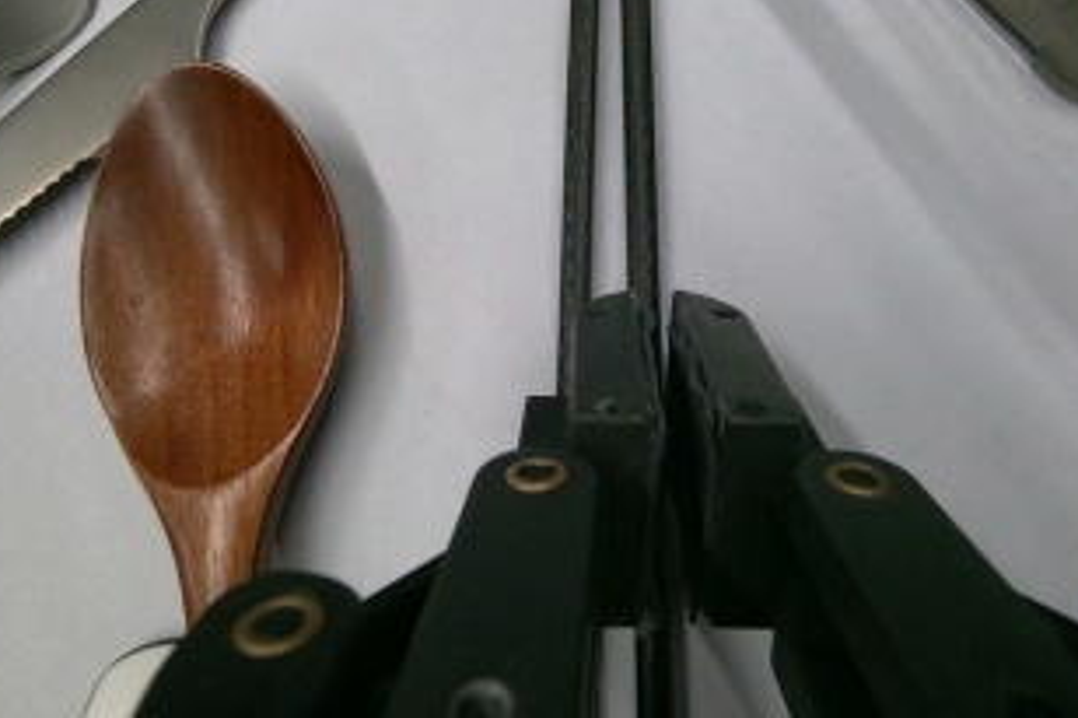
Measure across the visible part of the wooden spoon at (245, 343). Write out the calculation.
Real size ≈ 3.8 cm
Edges: (85, 343), (341, 343)
Size in the image = 341 - 85 = 256 px
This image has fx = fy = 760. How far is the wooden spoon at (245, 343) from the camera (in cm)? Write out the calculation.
Distance from the camera = focal length · real size / size in the image = 760 · 3.8 / 256 = 11.3 cm
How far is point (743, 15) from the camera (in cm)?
13.5
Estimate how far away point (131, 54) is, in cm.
13.9
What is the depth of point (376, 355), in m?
0.12
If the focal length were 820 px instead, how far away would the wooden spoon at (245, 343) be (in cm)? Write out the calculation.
Distance from the camera = focal length · real size / size in the image = 820 · 3.8 / 256 = 12.2 cm
